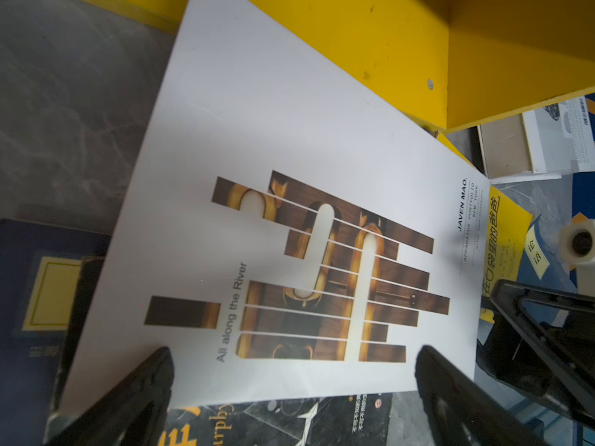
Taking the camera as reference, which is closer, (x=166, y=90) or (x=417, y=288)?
(x=166, y=90)

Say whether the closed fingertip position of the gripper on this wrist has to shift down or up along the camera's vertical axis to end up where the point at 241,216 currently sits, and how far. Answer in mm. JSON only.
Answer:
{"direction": "up", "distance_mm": 52}

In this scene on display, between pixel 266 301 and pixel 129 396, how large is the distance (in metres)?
0.059

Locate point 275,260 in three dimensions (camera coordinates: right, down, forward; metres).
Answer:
(-0.011, 0.017, 0.120)

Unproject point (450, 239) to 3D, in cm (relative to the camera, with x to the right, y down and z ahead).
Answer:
(12.5, 1.2, 20.5)

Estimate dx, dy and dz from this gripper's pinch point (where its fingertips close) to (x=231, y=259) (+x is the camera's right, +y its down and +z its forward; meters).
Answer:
(-0.028, -0.034, 0.014)

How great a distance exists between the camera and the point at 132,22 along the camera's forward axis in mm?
131

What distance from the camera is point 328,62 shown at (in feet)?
0.452

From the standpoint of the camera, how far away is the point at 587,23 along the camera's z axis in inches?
6.81

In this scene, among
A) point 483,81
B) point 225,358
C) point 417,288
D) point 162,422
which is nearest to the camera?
point 162,422

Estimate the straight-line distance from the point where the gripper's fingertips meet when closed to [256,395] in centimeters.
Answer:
3.6

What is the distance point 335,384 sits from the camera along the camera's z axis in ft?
0.460

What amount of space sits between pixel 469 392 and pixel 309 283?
2.92 inches

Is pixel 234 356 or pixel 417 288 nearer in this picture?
pixel 234 356

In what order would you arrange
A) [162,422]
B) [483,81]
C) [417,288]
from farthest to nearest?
[483,81]
[417,288]
[162,422]

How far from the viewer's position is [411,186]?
0.178m

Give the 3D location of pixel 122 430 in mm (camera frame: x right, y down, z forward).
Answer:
(-46, 51, 66)

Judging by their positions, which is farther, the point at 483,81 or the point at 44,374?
the point at 483,81

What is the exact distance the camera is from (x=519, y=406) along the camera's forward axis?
394 millimetres

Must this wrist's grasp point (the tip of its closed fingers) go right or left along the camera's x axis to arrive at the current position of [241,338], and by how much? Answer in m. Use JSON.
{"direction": "left", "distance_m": 0.023}

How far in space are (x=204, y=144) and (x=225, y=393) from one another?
3.89 inches

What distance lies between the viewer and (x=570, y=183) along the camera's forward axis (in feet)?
1.690

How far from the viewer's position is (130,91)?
5.19 inches

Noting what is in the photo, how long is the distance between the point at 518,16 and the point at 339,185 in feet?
0.731

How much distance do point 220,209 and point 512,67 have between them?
266 mm

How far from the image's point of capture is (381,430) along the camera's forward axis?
0.201 meters

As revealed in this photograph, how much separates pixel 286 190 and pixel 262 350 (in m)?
0.071
